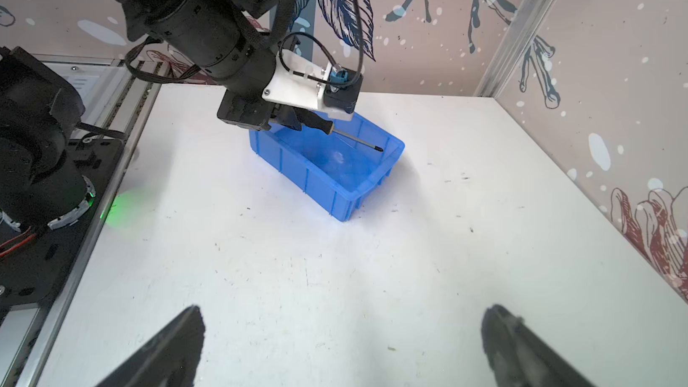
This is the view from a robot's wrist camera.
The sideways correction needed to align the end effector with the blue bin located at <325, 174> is 2.0 centimetres left.
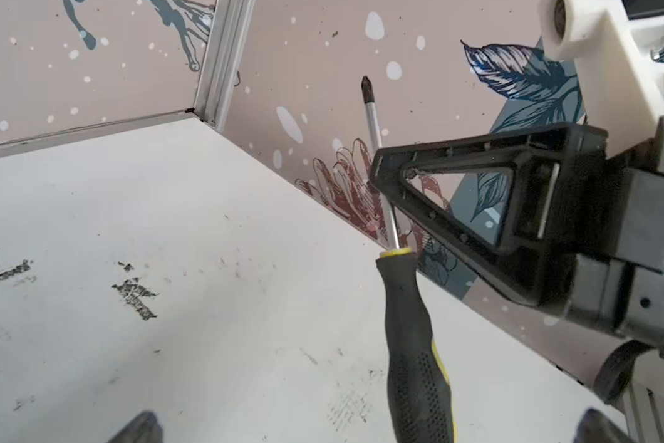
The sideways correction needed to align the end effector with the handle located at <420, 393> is 2.2 centimetres right.
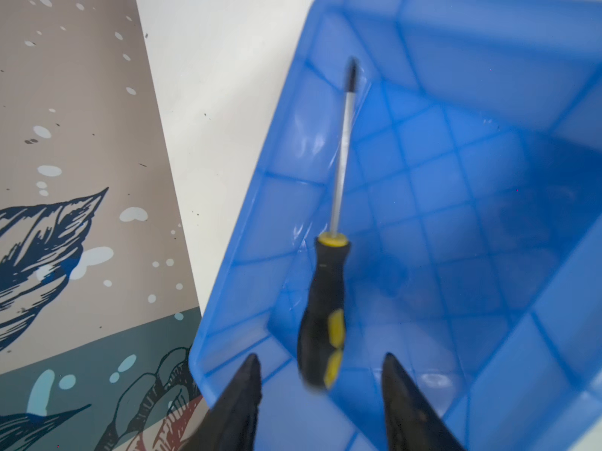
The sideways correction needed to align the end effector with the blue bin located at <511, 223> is 8.8 centimetres right.
